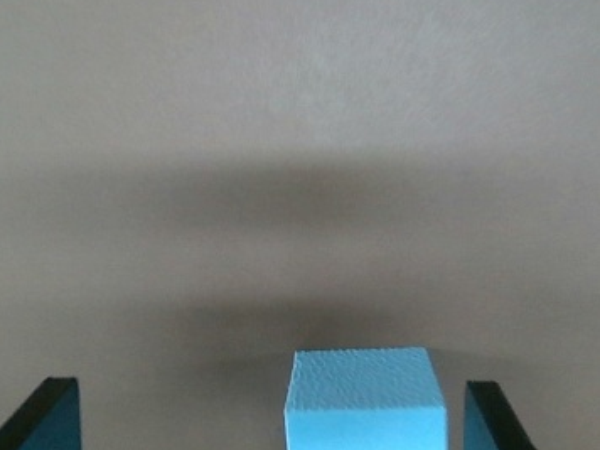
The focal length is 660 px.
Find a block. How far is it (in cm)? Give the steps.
Pixel: (364, 444)
Edge pixels: (287, 449), (447, 445)
Size in the image = sqrt((447 - 287)^2 + (449 - 445)^2) = 160 px
True size ≈ 5.8 cm
Distance from the camera = focal length * true size / size in the image = 660 * 5.8 / 160 = 23.9 cm
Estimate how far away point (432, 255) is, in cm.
29.4
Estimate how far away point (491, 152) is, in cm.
28.9
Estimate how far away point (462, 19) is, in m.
0.285
